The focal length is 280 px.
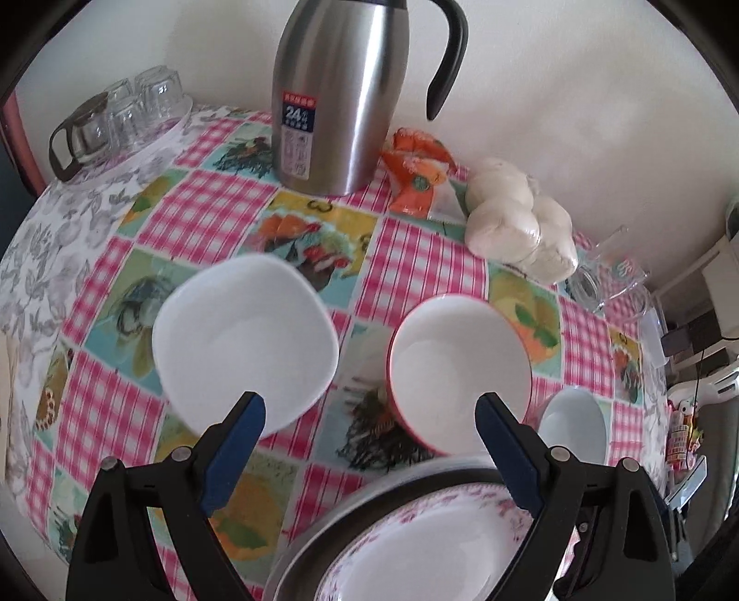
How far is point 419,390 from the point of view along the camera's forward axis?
0.739 feet

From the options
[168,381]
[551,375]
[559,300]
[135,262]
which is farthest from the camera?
[559,300]

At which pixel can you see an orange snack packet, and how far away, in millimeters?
[418,173], 270 millimeters

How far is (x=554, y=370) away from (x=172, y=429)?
37.4 centimetres

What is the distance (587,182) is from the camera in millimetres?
345

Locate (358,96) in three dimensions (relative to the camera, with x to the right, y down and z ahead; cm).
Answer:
(-0.8, -18.9, 18.8)

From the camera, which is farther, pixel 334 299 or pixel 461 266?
pixel 461 266

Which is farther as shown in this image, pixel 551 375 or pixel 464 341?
pixel 551 375

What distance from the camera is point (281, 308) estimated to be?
0.641 feet

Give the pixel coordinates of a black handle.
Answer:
[455,54]

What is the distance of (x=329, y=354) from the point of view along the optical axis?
162 mm

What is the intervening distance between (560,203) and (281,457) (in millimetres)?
569

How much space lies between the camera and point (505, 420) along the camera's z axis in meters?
0.085

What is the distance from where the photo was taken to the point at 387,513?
5.19 inches

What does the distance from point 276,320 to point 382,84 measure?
22.3 cm

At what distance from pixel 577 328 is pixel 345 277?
30.0cm

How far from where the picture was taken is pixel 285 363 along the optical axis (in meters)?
0.212

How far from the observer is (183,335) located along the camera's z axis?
0.534 feet

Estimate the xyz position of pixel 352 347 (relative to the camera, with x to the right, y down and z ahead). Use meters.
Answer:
(-0.013, 0.024, 0.230)

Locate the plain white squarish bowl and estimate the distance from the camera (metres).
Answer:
(245, 342), 0.210 metres
